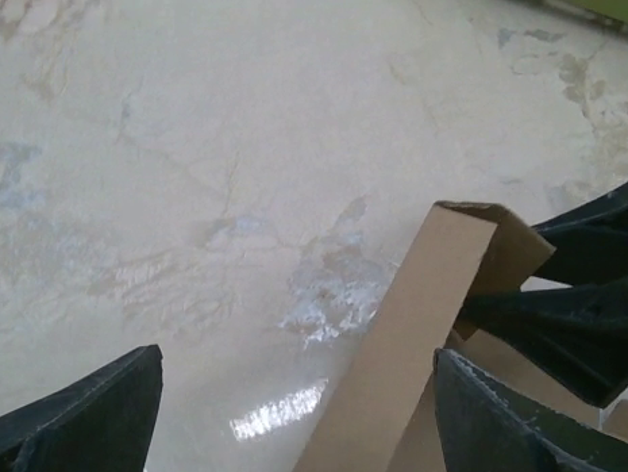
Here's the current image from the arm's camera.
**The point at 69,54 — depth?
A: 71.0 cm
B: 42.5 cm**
B

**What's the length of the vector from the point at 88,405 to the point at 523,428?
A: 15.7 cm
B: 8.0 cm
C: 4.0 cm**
B

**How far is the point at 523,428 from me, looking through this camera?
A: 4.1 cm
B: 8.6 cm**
B

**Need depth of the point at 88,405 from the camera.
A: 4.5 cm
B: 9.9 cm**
B

